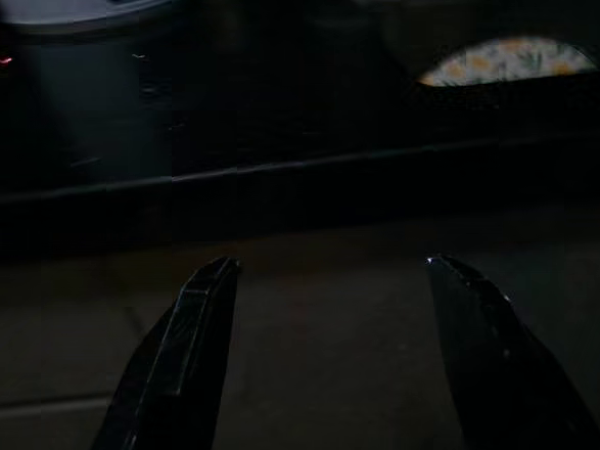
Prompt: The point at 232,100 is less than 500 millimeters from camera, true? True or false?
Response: True.

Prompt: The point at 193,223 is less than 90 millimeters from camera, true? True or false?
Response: False.

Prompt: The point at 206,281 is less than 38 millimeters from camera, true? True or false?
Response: False.

